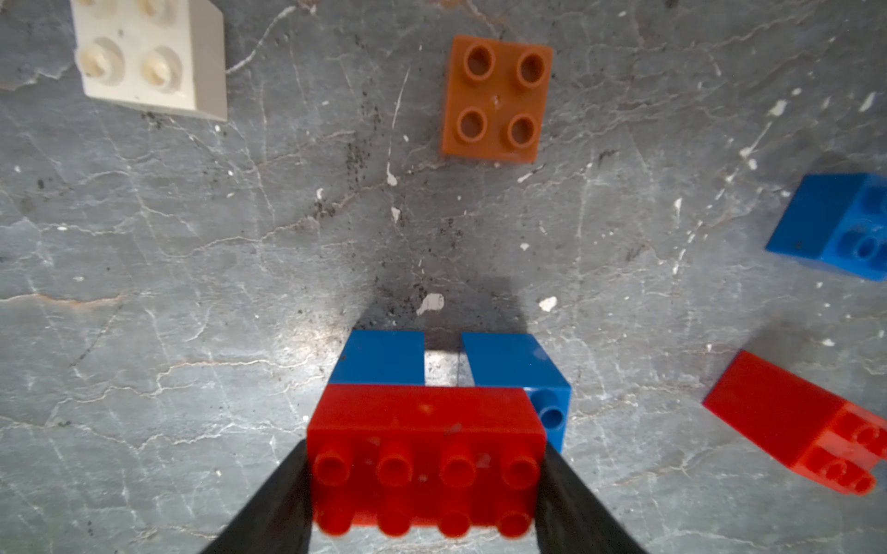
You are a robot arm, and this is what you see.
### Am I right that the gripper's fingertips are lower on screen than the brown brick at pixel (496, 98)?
Yes.

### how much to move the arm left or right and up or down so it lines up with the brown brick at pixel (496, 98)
Right: 2.1 cm and up: 9.1 cm.

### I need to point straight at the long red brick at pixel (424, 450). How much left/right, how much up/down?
Left: 0.1 cm and up: 1.3 cm.

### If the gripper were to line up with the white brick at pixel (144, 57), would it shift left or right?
Left.

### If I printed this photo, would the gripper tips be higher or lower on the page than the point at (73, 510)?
Higher.

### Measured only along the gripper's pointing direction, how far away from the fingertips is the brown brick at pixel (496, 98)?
5.1 cm.

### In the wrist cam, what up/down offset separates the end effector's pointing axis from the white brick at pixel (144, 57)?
Up: 10.1 cm.

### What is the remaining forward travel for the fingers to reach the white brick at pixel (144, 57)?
4.4 cm.

